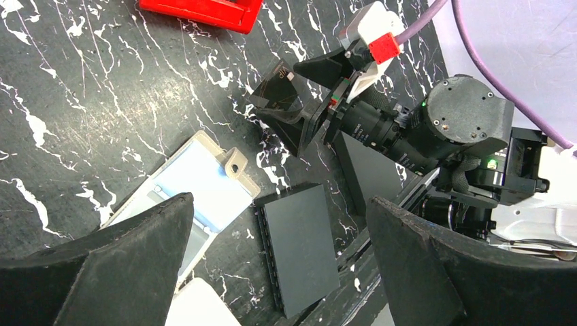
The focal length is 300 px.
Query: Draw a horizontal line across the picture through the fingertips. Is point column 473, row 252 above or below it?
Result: below
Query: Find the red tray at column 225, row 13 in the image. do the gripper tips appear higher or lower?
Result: lower
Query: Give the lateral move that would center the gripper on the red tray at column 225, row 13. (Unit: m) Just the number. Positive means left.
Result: +0.061
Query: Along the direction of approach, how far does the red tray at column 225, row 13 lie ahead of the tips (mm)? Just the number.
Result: 250
